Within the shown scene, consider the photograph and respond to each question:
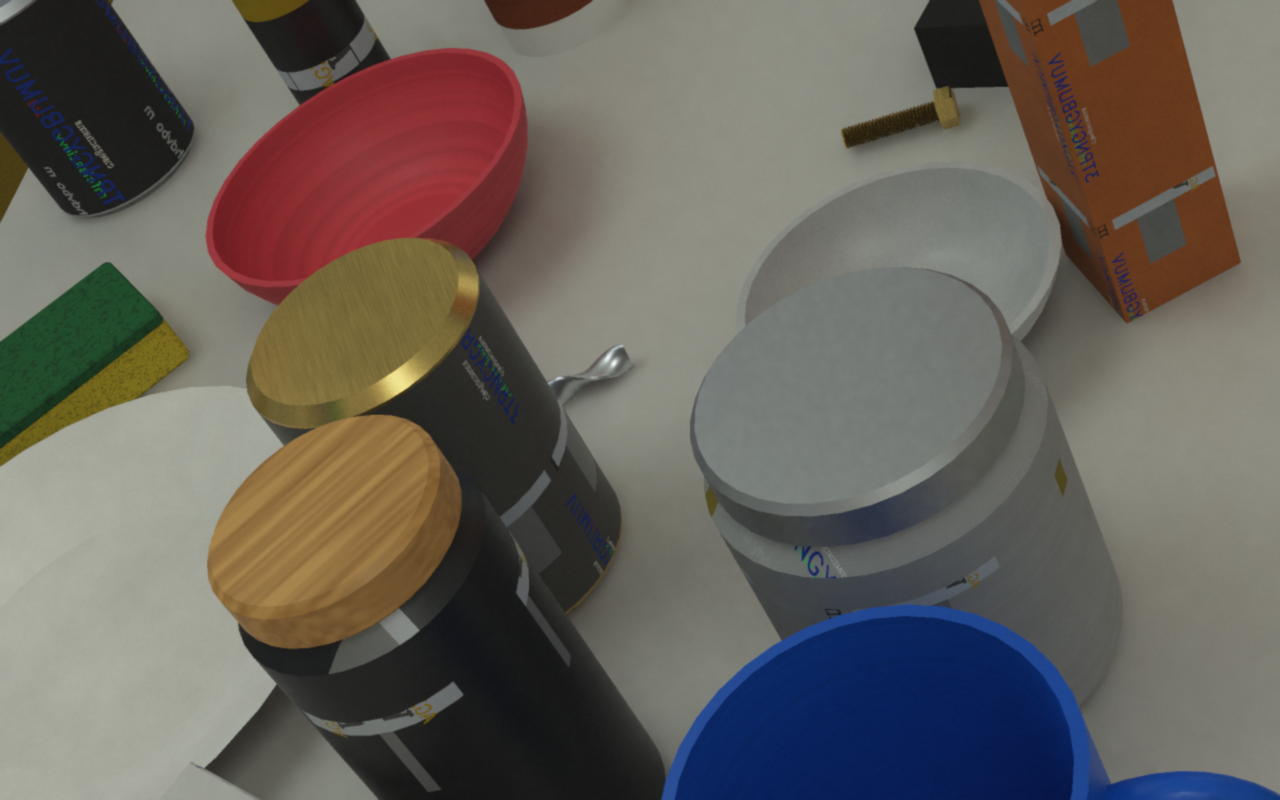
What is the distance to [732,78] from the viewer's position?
2.454 feet

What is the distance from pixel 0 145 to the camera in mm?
3147

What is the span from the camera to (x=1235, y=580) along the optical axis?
1.610ft

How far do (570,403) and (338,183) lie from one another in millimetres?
189

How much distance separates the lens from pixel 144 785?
58.2cm

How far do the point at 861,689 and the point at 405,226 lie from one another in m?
0.40

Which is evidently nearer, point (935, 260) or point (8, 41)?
point (935, 260)

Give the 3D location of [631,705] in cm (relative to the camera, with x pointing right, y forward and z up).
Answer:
(-0.2, 54.3, -8.8)

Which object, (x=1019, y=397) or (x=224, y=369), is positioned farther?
(x=224, y=369)

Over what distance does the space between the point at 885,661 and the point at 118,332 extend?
0.43m

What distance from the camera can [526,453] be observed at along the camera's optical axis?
543mm

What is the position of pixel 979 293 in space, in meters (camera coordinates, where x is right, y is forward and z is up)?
(0.080, 0.449, 0.025)

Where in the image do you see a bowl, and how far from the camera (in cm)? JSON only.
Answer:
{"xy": [374, 169], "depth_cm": 78.2}

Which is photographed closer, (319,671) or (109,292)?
(319,671)

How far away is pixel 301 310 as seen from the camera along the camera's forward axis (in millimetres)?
549

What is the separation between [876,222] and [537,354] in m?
0.13

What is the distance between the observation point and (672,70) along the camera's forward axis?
0.77 meters

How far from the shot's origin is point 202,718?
23.61 inches
